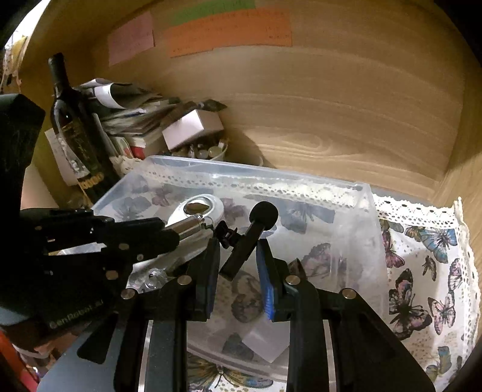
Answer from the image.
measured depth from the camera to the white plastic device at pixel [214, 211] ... 188mm
